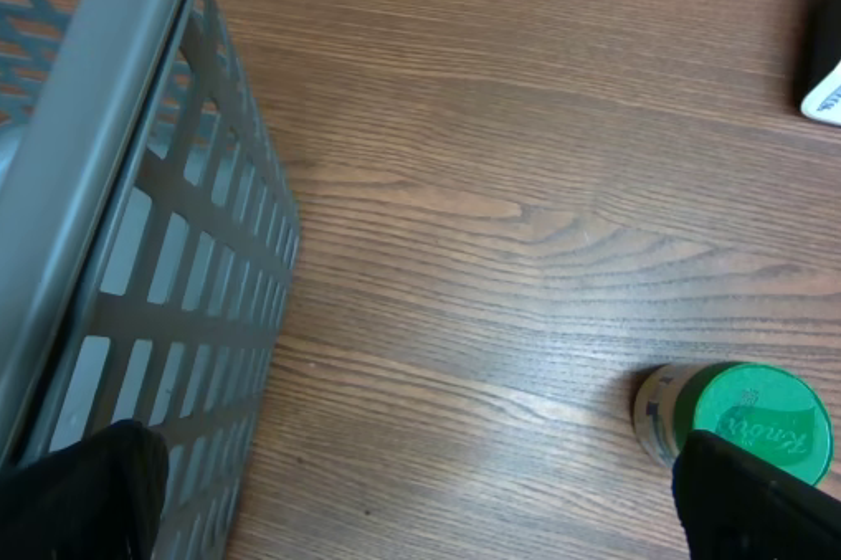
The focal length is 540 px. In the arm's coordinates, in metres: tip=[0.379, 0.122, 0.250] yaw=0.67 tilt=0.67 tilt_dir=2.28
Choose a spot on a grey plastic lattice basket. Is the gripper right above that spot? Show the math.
Grey plastic lattice basket: at (90, 213)
Where the gripper would land: (424, 401)
Gap right in the image ≈ -0.050 m
Gap up in the image ≈ 0.038 m
Image right, in the arm's axes = (cos(yaw), sin(yaw)) = (cos(0.67), sin(0.67)) = (0.784, 0.621)
Image up, in the arm's axes = (-sin(yaw), cos(yaw)) = (-0.621, 0.784)
Move = gap right * image right + gap up * image up = -0.050 * (0.784, 0.621) + 0.038 * (-0.621, 0.784) = (-0.063, -0.001) m
Goal = tip + move = (0.379, 0.122) + (-0.063, -0.001) = (0.316, 0.121) m
Length of the move = sqrt((-0.063)^2 + (-0.001)^2) = 0.063 m
Lined up (within 0.02 m)? 0.063 >= 0.02, so no
